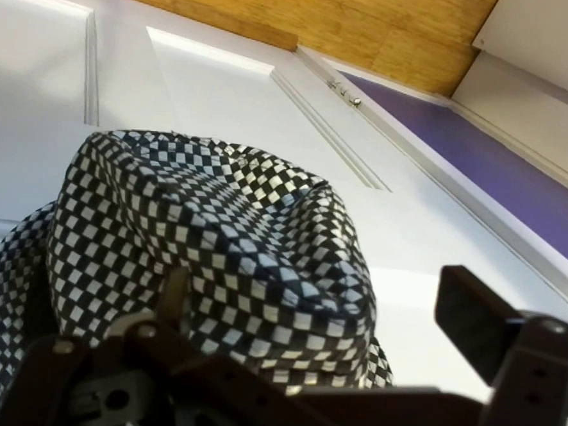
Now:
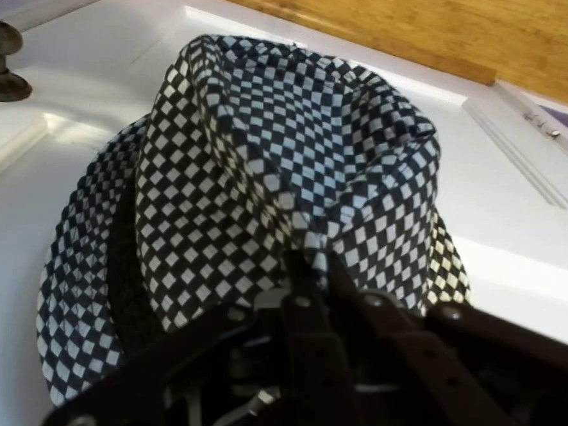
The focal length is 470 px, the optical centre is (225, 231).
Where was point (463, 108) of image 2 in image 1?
[272, 78]
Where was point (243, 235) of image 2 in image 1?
moved
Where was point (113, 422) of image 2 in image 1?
on the gripper
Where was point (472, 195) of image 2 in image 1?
hidden
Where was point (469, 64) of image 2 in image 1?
[272, 29]
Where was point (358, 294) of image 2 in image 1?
on the gripper
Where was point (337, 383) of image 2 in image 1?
on the gripper
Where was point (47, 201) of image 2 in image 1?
out of view
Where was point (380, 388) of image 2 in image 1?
on the gripper
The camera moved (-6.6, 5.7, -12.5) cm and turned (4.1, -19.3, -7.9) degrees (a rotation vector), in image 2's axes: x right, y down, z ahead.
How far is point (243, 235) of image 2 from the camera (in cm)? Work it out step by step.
Same point in image 1: it moved, so can't triangulate
Estimated depth ≈ 18.7 cm
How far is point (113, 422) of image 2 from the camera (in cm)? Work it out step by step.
Same point in image 1: it moves with the camera, so can't triangulate
Estimated depth ≈ 8.6 cm
